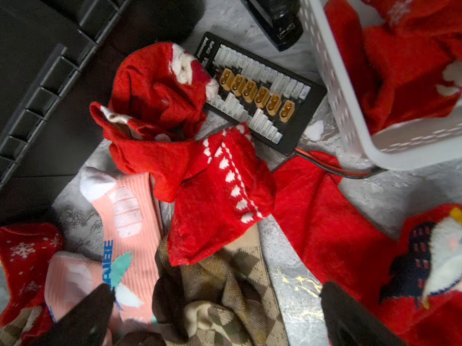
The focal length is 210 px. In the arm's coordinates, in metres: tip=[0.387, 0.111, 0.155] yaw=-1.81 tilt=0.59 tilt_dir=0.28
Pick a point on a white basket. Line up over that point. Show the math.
White basket: pixel (444, 141)
Going straight down, the gripper lands at: (264, 231)
Error right in the picture ≈ 0.110 m
Error up in the picture ≈ 0.070 m
Picture right, in the arm's axes = (cos(yaw), sin(yaw)) = (cos(-1.81), sin(-1.81)) = (-0.237, -0.972)
Picture up, in the arm's axes = (-sin(yaw), cos(yaw)) = (0.972, -0.237)
Move = error right × picture right + error up × picture up = 0.110 × (-0.237, -0.972) + 0.070 × (0.972, -0.237) = (0.042, -0.124) m
Target = tip + move = (0.387, 0.111) + (0.042, -0.124) = (0.429, -0.013) m
Distance to move = √(0.042² + (-0.124)²) = 0.131 m
Lined up to begin with (within 0.02 m)? 0.131 ≥ 0.02, so no
